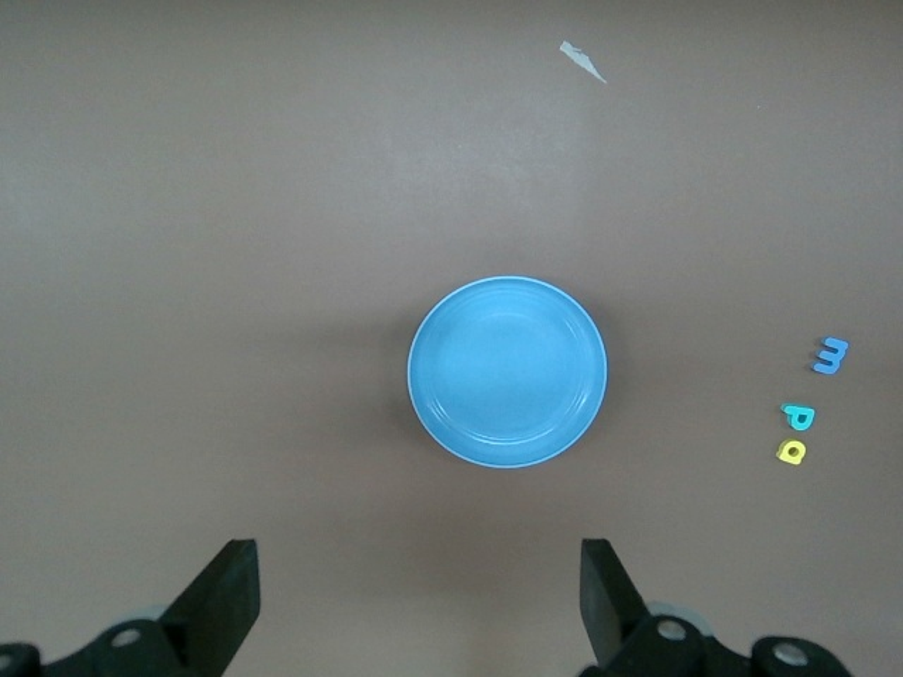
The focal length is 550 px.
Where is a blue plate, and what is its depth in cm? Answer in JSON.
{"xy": [505, 360], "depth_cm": 55.7}
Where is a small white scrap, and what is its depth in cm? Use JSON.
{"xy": [574, 52], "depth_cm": 50.1}
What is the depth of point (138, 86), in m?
0.517
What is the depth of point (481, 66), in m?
0.506
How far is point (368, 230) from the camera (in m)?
0.540
